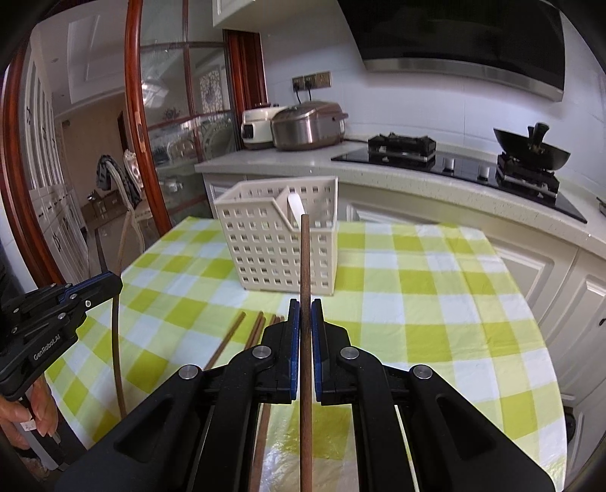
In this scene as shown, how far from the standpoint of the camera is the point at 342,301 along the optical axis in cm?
31.6

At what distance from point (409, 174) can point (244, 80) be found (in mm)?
1319

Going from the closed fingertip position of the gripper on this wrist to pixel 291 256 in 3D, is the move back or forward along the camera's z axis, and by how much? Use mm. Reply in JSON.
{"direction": "forward", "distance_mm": 169}

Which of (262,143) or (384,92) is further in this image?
(262,143)

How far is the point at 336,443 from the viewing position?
0.156 meters

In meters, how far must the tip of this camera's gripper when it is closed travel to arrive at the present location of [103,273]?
0.172

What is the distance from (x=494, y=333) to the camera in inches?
8.60

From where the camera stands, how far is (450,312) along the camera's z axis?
0.878 ft

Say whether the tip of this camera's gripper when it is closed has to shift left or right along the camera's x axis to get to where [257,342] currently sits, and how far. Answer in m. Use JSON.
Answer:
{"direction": "left", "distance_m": 0.059}

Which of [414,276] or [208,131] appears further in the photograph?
[208,131]

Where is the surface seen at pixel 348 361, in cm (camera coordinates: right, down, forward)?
(1.5, 3.9, 7.4)

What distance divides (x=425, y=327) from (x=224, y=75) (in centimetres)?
164.4

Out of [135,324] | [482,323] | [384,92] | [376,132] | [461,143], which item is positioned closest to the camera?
[482,323]

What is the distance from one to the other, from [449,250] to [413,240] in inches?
3.02

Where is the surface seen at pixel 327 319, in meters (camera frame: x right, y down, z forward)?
(0.029, 0.090, 0.291)

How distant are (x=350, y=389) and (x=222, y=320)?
27.3 cm

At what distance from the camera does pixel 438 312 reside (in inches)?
10.67

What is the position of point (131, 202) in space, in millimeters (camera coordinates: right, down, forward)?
(-1670, -463, 1771)

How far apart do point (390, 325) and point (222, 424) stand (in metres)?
0.262

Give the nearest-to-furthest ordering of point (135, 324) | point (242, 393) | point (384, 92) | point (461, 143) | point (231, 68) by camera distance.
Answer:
point (242, 393), point (135, 324), point (461, 143), point (384, 92), point (231, 68)

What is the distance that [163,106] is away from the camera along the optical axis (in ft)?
2.989

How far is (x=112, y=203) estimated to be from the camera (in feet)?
12.997

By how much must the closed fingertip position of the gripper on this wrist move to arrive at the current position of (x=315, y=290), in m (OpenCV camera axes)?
(0.014, 0.020, 0.195)

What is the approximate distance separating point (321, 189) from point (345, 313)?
17.1cm

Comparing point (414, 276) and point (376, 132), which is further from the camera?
point (376, 132)

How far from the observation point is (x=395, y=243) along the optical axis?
1.390 ft

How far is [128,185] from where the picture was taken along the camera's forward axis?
175.6 cm
